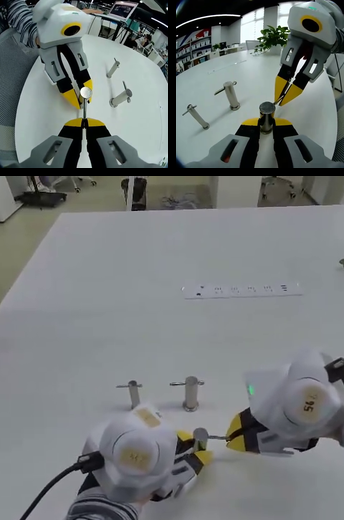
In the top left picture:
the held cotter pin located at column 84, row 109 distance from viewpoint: 4.7 in
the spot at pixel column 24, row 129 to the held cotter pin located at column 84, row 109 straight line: 5.9 in
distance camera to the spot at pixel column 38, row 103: 5.7 in
